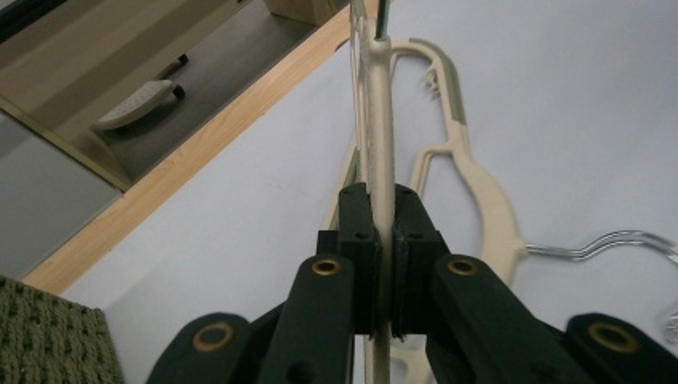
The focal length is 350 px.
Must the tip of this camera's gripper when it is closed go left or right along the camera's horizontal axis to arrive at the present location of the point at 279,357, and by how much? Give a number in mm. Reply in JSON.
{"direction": "left", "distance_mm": 18}

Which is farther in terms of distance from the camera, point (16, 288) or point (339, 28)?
point (339, 28)

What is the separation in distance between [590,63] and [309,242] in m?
0.255

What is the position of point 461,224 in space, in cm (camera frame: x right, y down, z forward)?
(7.9, 2.2, 22.7)

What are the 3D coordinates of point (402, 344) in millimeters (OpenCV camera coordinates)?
(35, 87, 195)

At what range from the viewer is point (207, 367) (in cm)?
4.9

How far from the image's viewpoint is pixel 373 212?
89 millimetres

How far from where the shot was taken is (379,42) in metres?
0.083

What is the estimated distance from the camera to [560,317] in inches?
7.09

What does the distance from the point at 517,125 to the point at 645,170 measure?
8.0cm

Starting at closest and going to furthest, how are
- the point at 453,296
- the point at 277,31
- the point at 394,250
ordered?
the point at 453,296
the point at 394,250
the point at 277,31

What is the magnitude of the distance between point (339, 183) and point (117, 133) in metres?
1.836

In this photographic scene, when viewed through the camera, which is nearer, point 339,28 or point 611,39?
point 611,39

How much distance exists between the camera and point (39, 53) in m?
0.995

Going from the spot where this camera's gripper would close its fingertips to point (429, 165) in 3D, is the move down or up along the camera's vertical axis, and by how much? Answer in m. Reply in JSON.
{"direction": "up", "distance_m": 0.027}

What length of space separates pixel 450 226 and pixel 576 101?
134 millimetres

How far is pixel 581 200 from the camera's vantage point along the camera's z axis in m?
0.210

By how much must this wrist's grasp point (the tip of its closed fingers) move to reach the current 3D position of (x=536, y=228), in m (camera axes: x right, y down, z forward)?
(0.110, 0.015, 0.096)

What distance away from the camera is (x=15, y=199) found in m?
1.084

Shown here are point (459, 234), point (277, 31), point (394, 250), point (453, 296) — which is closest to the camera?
point (453, 296)

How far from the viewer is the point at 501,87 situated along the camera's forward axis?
0.280 meters

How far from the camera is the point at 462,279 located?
0.221ft

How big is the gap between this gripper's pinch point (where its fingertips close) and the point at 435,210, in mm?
138

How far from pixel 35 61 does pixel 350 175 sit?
1.203 metres

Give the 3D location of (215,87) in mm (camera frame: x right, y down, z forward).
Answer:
(-593, -496, 1643)

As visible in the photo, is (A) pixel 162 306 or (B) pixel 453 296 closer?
(B) pixel 453 296

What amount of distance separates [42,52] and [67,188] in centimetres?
43.1
